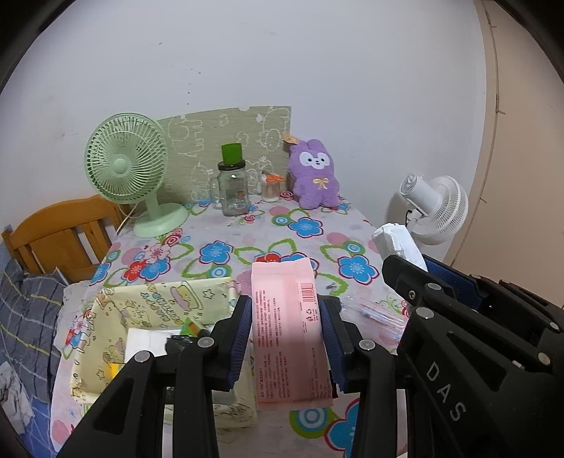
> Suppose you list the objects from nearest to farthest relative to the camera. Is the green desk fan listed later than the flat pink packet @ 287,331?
yes
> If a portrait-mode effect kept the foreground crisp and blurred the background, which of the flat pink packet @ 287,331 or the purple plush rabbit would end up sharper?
the flat pink packet
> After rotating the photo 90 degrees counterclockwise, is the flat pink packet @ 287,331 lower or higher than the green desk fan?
higher
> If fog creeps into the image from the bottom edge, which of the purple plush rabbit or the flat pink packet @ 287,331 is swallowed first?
the flat pink packet
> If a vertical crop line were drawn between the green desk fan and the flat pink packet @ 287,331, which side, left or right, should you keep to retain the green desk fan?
left
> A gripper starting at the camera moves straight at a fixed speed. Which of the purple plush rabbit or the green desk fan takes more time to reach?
the purple plush rabbit
